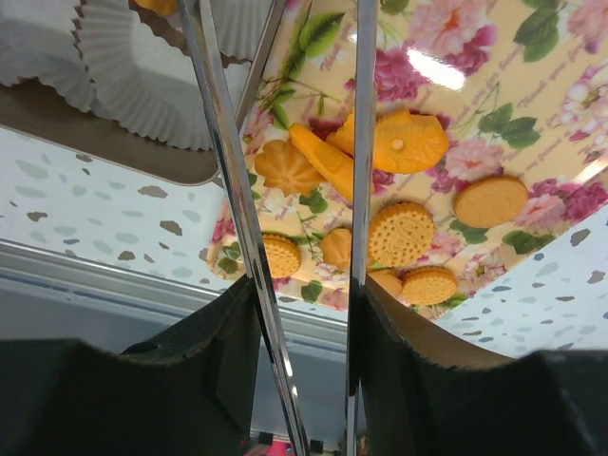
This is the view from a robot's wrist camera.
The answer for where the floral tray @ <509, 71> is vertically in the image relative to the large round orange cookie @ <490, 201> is up.
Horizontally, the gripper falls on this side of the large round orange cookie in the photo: left
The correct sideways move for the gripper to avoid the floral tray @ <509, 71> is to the left.
